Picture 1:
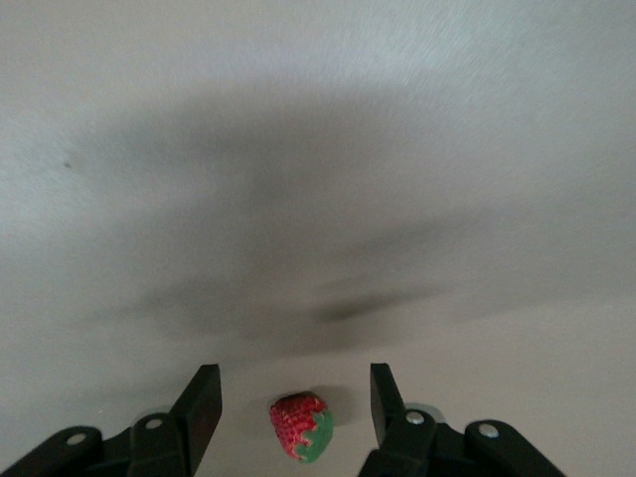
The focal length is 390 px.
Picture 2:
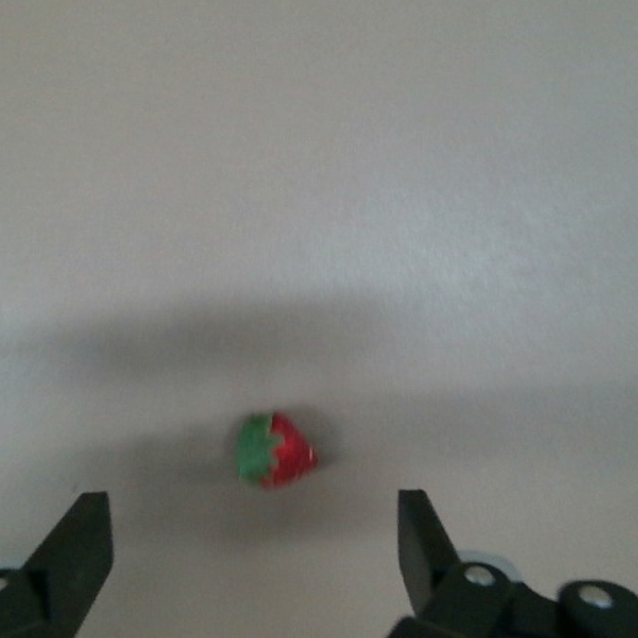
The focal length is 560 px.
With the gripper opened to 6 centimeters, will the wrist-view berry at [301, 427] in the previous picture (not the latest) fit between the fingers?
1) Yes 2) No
1

